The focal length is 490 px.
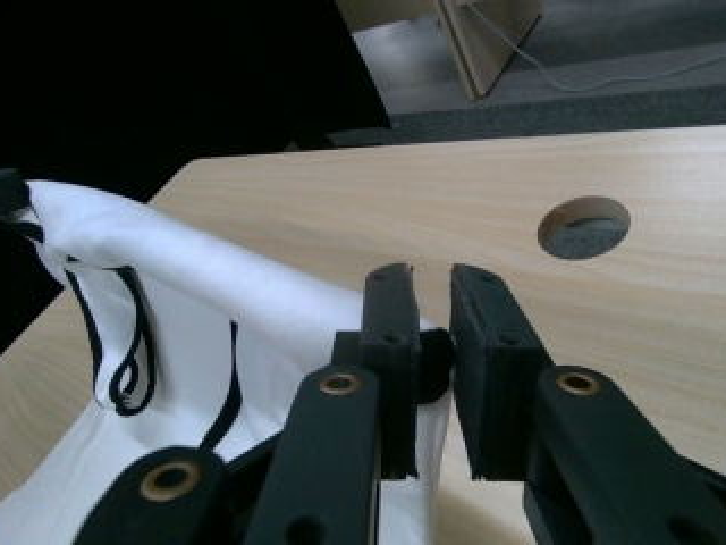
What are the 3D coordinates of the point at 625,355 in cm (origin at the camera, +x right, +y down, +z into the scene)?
(11.9, 3.8, 21.9)

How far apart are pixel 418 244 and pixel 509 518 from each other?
0.186 meters

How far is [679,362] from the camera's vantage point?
8.09 inches

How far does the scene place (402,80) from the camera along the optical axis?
85.21 inches

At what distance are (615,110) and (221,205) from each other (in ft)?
4.183

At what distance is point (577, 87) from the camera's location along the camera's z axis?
60.29 inches

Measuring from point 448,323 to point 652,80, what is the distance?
1478 mm

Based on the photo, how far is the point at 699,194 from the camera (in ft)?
0.837

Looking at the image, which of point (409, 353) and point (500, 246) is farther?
point (500, 246)

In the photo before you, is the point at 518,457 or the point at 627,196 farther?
the point at 627,196

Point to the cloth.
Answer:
(243, 284)

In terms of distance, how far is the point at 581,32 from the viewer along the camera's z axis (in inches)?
68.38

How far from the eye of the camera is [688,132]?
0.287 m

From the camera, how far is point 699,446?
0.182 metres

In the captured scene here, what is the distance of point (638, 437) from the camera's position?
5.7cm

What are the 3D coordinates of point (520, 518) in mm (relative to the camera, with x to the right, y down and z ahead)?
(64, 100, 196)

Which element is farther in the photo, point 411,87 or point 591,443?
point 411,87

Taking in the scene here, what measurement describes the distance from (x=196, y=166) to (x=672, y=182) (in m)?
0.550
